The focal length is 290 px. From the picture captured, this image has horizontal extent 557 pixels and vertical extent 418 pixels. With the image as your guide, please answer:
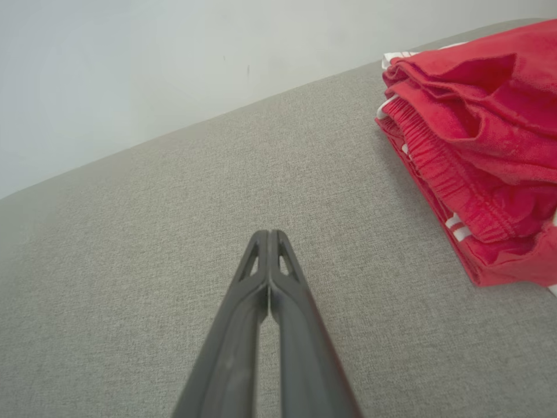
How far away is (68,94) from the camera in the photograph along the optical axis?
0.531 m

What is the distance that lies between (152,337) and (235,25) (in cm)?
48.2

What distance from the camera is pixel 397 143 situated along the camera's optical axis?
21.3 cm

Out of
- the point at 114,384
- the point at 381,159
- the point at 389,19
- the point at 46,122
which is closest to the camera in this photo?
the point at 114,384

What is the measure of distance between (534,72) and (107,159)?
1.539 ft

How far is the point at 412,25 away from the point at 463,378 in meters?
0.541

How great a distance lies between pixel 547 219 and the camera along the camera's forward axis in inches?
4.97

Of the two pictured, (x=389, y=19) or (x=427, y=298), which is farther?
(x=389, y=19)

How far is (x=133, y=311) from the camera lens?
0.200 meters

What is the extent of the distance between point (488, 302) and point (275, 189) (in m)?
0.156

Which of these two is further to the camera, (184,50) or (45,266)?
(184,50)

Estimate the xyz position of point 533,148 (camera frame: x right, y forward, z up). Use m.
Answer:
(0.098, 0.106, 0.023)

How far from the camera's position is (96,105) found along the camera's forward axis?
54.9 centimetres

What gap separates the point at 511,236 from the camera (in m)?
0.134

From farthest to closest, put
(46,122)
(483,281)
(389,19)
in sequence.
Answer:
(46,122) > (389,19) > (483,281)

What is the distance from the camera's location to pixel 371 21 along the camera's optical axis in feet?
1.540

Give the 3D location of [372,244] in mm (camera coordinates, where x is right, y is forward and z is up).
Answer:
(58, 177, -22)

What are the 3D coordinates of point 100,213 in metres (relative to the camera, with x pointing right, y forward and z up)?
(-0.187, 0.297, -0.005)

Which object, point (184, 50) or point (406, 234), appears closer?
point (406, 234)

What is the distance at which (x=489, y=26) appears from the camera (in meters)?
0.384

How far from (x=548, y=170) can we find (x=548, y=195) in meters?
0.024

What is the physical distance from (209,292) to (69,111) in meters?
0.574

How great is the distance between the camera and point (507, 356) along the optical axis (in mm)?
126
